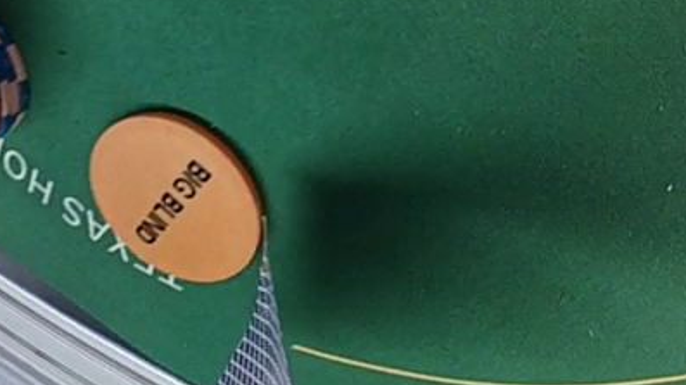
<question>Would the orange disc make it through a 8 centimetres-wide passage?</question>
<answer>Yes.</answer>
